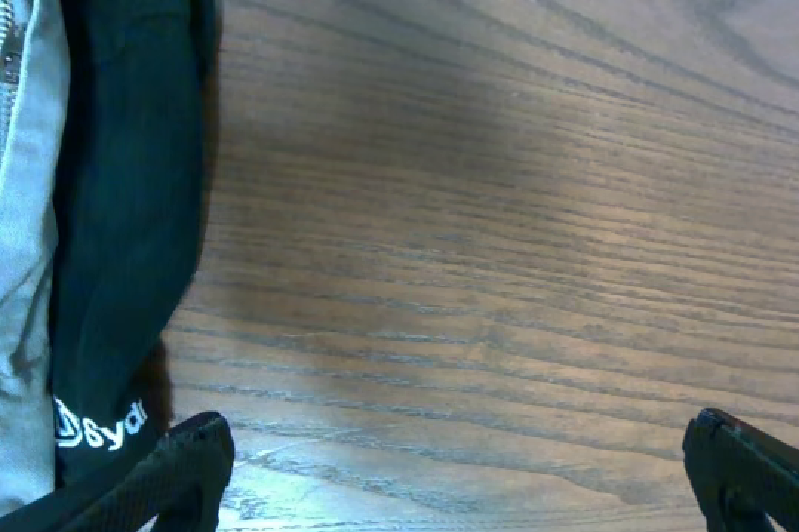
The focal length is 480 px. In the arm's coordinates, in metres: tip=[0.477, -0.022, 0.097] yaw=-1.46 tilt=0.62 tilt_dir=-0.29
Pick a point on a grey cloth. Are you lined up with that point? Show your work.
Grey cloth: at (20, 134)
Where the gripper would land if lowered straight down: (388, 377)
Error right in the image ≈ -0.113 m
Error up in the image ≈ 0.076 m
Image right, in the arm's axes = (cos(yaw), sin(yaw)) = (cos(-1.46), sin(-1.46)) = (0.111, -0.994)
Image up, in the arm's axes = (-sin(yaw), cos(yaw)) = (0.994, 0.111)
Move = error right · image right + error up · image up = -0.113 · (0.111, -0.994) + 0.076 · (0.994, 0.111) = (0.063, 0.121) m
Goal = tip + move = (0.477, -0.022) + (0.063, 0.121) = (0.540, 0.099) m
Distance to move = √(0.063² + 0.121²) = 0.136 m
Lined up (within 0.02 m)? 0.136 ≥ 0.02, so no
